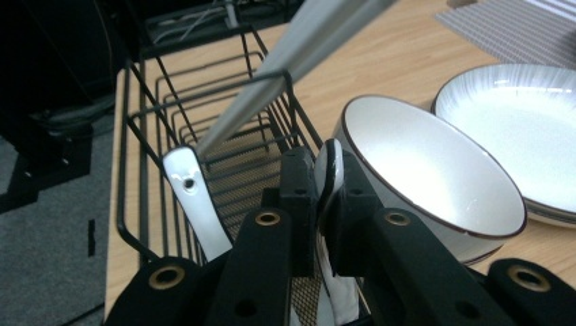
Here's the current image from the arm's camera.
What's the depth to the white ceramic spoon located at (329, 169)? About 91 millimetres.
When you look at this photo, can you tell me which of the two, the spot at pixel (269, 57) or the pale stick-like utensil located at (295, 56), is positioned farther away from the camera that took it? The spot at pixel (269, 57) is more distant.
From the camera, how far is the spot at pixel (440, 72)? Maybe 365 millimetres.
distance from camera to the spot at pixel (83, 197)? Somewhere near 1080 millimetres.
